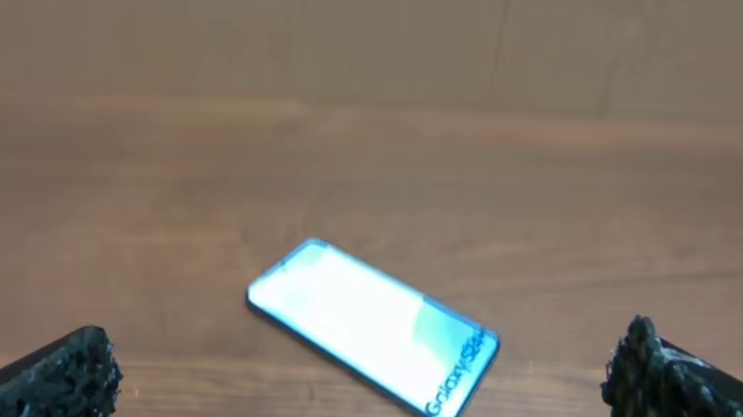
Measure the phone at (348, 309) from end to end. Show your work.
True size ~ 15.4 cm
Opposite edges: (275, 266), (476, 387)
Size in pixels = sqrt((476 - 275)**2 + (387 - 266)**2) = 235 px
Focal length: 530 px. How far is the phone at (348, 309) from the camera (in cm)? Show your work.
Distance from the camera = focal length * true size / size in pixels = 530 * 15.4 / 235 = 34.7 cm
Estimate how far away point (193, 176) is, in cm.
48.3
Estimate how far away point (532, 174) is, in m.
0.520
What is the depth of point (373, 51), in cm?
60.7
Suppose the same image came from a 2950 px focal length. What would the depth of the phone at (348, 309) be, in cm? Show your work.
Distance from the camera = focal length * true size / size in pixels = 2950 * 15.4 / 235 = 193.3 cm
